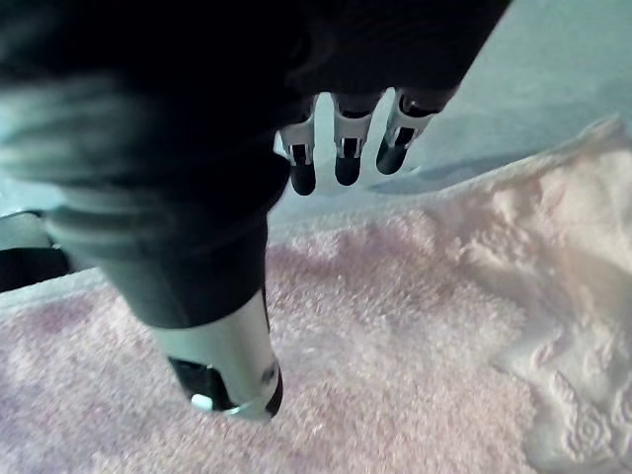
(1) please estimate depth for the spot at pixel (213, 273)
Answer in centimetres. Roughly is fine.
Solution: 6
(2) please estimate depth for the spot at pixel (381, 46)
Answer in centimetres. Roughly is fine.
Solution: 6
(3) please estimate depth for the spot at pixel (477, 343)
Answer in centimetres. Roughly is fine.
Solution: 17
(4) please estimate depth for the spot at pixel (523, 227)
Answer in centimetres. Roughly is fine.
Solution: 18
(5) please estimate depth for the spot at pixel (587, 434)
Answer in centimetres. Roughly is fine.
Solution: 15
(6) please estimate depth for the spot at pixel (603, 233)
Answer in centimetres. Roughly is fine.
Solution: 17
